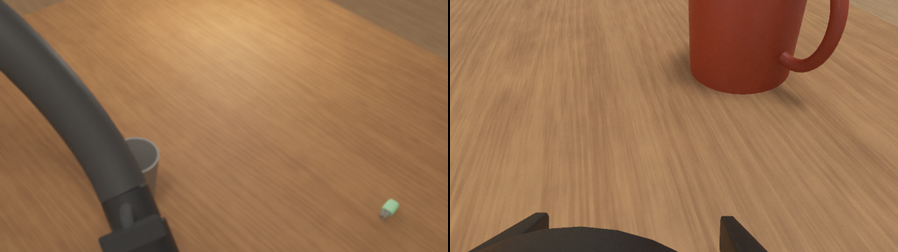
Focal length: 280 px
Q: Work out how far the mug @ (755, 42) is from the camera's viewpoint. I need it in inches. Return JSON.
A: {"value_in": 8.0}
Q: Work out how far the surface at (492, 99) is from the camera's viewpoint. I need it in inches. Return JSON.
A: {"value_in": 10.0}
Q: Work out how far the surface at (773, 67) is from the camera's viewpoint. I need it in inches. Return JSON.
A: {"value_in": 8.8}
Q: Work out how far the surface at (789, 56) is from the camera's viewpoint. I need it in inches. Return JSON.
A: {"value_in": 8.5}
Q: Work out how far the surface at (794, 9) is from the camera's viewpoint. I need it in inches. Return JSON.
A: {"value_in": 7.7}
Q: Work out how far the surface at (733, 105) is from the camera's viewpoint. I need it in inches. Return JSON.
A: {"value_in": 8.9}
